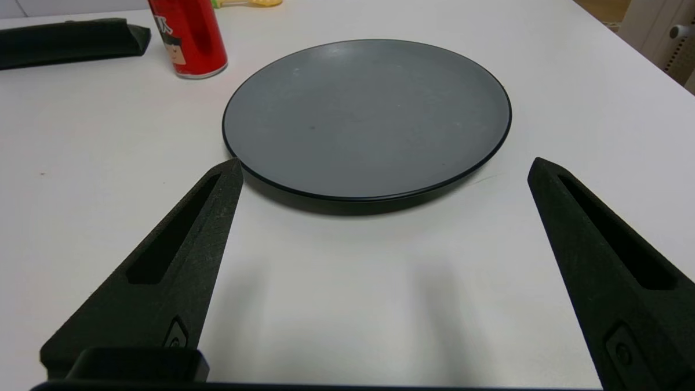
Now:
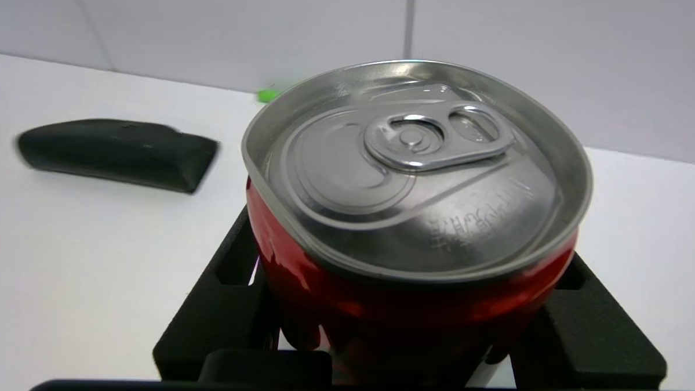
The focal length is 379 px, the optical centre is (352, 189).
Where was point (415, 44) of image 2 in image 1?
out of view
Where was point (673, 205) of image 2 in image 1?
[465, 0]
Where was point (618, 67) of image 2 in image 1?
out of view
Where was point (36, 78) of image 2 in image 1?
out of view
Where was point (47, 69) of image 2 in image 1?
out of view
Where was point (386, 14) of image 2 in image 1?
out of view
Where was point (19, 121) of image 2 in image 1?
out of view
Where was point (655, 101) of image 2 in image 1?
out of view
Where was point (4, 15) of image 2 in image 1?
out of view
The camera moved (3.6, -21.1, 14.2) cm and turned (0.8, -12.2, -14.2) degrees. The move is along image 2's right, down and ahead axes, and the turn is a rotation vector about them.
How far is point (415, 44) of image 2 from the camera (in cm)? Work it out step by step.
Match in image 1: out of view, so can't triangulate
Estimated depth: about 36.2 cm
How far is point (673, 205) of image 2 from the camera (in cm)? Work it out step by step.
Match in image 1: (465, 0)
Lens distortion: small
With the camera's turn undone = (465, 0) rotated by (-0.8, 12.2, 14.2) degrees = (607, 34)
Shift in y = 34 - 205 = -171 px
Pixels from centre = 34 - 189 = -155 px
Depth = (focal length * move down - pixels from centre * move ahead) / shift = (379 * (-21.1) - (-155) * 14.2) / (-171) = (-7996.9 - (-2201)) / (-171) = -5795.9 / (-171) = 33.9 cm
